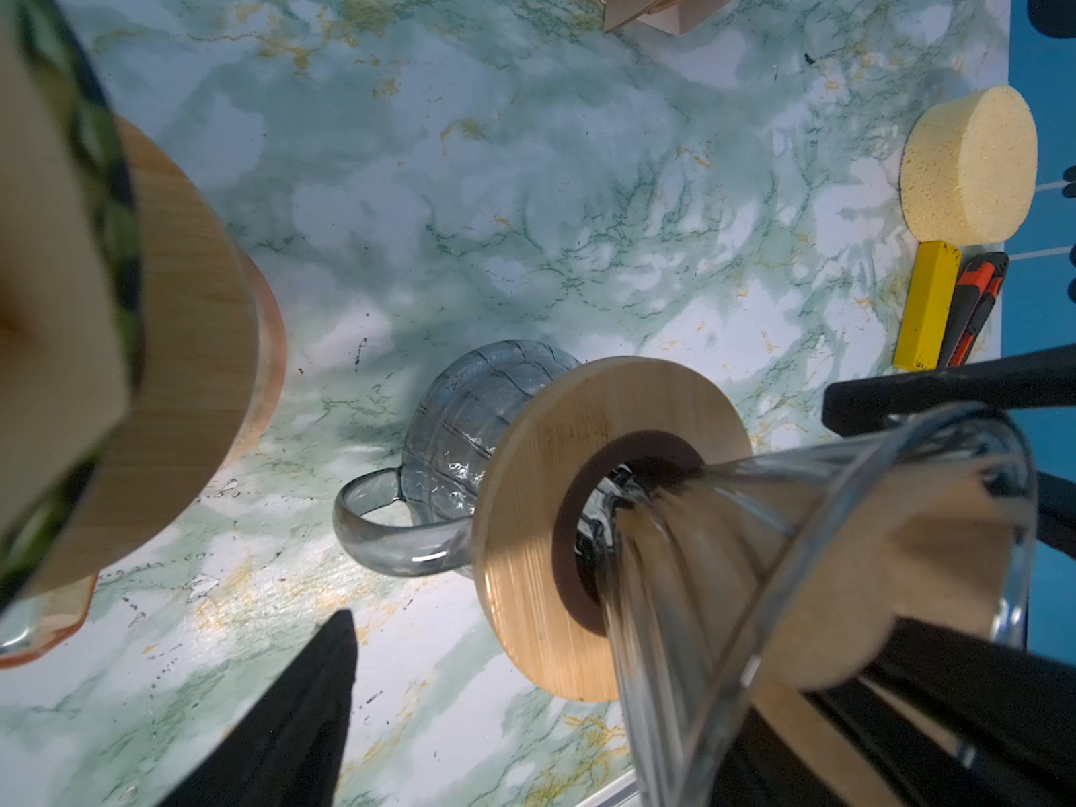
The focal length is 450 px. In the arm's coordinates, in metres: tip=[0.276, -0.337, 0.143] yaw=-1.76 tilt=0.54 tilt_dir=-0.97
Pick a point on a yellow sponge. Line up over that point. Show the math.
Yellow sponge: at (971, 144)
Going straight down, the gripper lands at: (435, 541)
Gap right in the picture ≈ 0.386 m
Gap up in the picture ≈ 0.176 m
Picture right, in the arm's axes = (cos(yaw), sin(yaw)) = (cos(-1.76), sin(-1.76)) = (-0.188, -0.982)
Picture up, in the arm's axes = (-sin(yaw), cos(yaw)) = (0.982, -0.188)
Move = gap right × picture right + gap up × picture up = 0.386 × (-0.188, -0.982) + 0.176 × (0.982, -0.188) = (0.100, -0.412) m
New position = tip + move = (0.276, -0.337) + (0.100, -0.412) = (0.376, -0.749) m
Distance to move = √(0.100² + (-0.412)²) = 0.424 m
Lined up before moving (within 0.02 m)? 0.424 ≥ 0.02, so no
